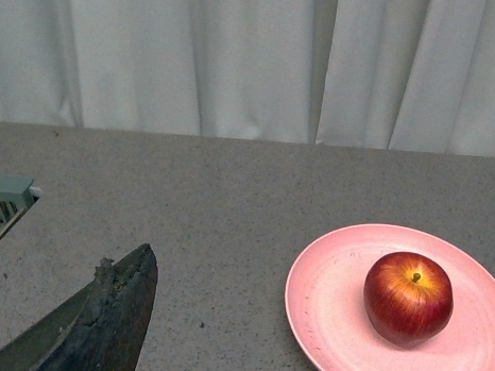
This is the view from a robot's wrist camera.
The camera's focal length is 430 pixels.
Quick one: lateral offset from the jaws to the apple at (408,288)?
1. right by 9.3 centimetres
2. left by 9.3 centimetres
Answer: 1
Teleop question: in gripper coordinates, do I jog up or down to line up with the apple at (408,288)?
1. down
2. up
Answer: 1
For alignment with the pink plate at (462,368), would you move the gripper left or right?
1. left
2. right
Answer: 2
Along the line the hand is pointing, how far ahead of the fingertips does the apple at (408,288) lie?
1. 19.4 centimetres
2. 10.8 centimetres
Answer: 1
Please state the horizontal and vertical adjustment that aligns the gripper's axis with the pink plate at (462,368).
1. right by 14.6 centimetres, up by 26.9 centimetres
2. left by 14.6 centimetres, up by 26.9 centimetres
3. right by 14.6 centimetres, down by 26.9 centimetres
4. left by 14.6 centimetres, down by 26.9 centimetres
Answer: 3
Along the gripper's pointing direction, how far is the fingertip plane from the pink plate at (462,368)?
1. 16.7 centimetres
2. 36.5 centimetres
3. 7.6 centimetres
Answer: 1
